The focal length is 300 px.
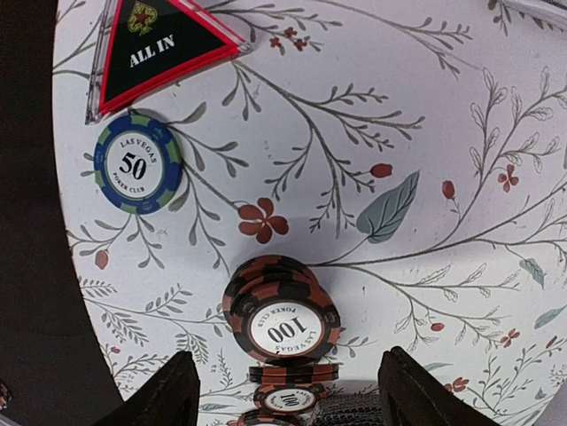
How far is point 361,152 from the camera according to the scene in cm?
10.6

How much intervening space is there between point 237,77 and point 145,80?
3.4 centimetres

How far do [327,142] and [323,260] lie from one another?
47 mm

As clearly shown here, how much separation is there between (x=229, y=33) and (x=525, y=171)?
0.447 ft

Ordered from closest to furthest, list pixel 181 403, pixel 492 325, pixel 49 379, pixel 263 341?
1. pixel 181 403
2. pixel 263 341
3. pixel 492 325
4. pixel 49 379

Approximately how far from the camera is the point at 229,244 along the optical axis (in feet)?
0.39

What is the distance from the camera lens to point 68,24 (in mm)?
89

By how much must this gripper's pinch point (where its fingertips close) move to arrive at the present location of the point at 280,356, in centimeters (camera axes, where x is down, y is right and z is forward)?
(0.4, -0.3, 1.4)

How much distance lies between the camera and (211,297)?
126 millimetres

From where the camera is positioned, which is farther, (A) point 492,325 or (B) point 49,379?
(B) point 49,379

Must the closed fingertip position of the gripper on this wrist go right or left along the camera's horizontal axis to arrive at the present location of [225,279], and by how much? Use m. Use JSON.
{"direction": "left", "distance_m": 0.026}

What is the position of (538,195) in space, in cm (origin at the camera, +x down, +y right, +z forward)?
(-0.7, 12.2, 11.0)

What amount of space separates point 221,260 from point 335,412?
0.10 meters

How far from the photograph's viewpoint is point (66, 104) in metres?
0.10

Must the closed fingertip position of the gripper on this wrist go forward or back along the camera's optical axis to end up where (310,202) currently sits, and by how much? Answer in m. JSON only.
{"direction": "forward", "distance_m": 0.019}

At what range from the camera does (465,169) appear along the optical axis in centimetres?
10.7

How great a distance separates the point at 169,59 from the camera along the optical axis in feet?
0.30

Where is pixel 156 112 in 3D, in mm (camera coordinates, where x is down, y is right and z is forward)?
(-37, -48, 103)

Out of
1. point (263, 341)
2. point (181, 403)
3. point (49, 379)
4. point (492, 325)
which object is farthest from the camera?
point (49, 379)

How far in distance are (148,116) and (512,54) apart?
0.15 m

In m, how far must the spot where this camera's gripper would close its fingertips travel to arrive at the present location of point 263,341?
0.01

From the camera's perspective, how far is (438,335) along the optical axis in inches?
5.25

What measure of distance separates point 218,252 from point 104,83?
3.20 inches

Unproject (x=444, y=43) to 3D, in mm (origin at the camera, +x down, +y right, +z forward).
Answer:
(-64, 61, 92)

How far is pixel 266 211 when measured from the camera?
0.373 feet

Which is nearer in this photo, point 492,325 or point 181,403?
point 181,403

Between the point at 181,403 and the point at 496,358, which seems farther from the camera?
the point at 496,358
